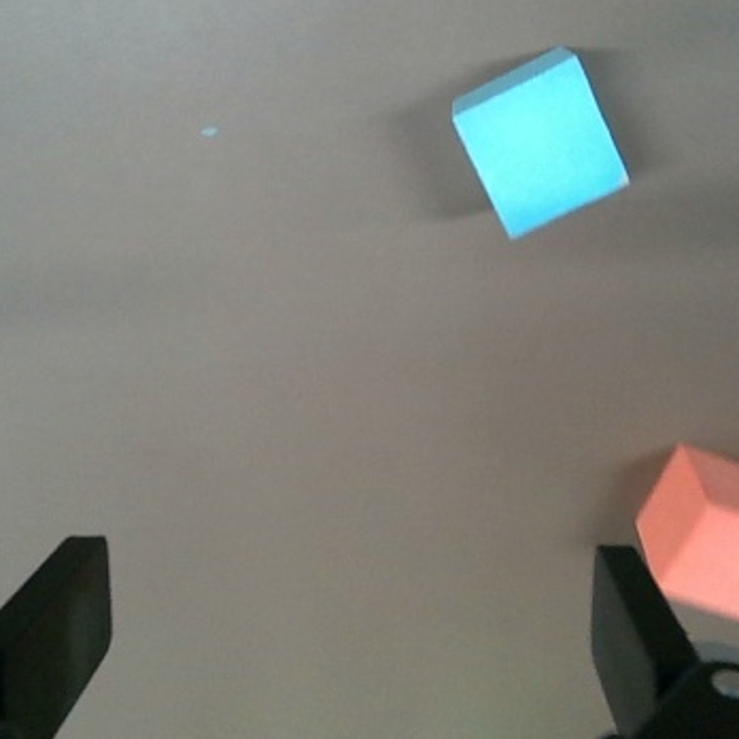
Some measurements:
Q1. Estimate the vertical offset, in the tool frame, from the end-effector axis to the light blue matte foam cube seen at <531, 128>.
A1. Up by 10.8 centimeters.

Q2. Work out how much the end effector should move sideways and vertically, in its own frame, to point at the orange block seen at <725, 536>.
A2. Right by 17.5 centimeters, down by 9.5 centimeters.

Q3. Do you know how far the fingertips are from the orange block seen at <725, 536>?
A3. 32.0 centimeters.

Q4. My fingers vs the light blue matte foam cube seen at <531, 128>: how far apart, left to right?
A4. Right by 6.6 centimeters.

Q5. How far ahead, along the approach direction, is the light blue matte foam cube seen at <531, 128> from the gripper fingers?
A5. 20.4 centimeters.

